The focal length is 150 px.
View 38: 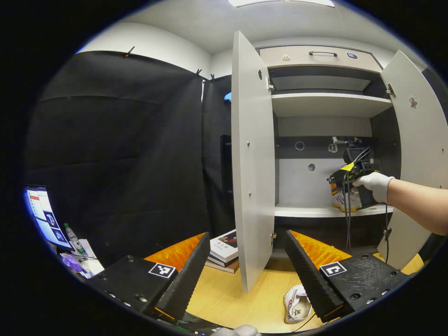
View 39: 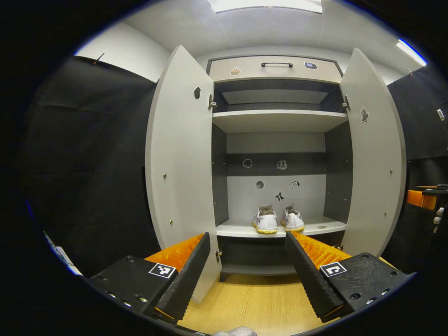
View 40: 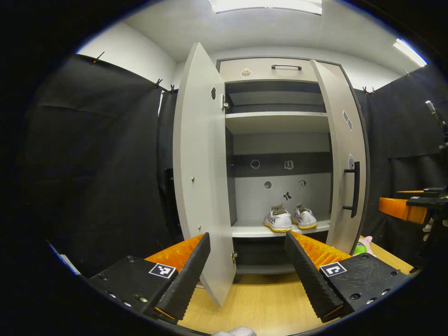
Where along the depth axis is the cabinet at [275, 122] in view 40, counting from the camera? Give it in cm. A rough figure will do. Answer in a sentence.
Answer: Seen from the camera, the cabinet at [275, 122] in view 40 lies at a depth of 48 centimetres.
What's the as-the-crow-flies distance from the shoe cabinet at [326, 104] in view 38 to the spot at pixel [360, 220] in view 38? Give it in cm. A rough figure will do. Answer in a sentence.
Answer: distance from the shoe cabinet at [326, 104] in view 38 to the spot at pixel [360, 220] in view 38 is roughly 61 centimetres
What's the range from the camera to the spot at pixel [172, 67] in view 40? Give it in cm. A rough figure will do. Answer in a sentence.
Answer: Looking through the camera, the spot at pixel [172, 67] in view 40 is about 144 centimetres away.
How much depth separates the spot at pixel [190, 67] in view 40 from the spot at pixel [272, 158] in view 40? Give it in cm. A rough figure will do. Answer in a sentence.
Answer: Measured from the camera, the spot at pixel [272, 158] in view 40 sits behind the spot at pixel [190, 67] in view 40 by 45 centimetres.
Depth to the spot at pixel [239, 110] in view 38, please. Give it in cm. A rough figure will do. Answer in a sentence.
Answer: The distance from the camera to the spot at pixel [239, 110] in view 38 is 21 centimetres.
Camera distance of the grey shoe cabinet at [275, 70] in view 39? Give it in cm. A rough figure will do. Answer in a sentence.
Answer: The range from the camera to the grey shoe cabinet at [275, 70] in view 39 is 39 centimetres.
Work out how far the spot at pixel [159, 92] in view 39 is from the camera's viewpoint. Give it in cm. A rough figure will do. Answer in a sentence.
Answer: The spot at pixel [159, 92] in view 39 is at a depth of 22 centimetres.
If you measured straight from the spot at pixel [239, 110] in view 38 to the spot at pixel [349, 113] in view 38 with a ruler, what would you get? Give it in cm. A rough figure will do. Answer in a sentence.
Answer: Taking depth into account, the spot at pixel [239, 110] in view 38 and the spot at pixel [349, 113] in view 38 are 55 centimetres apart.
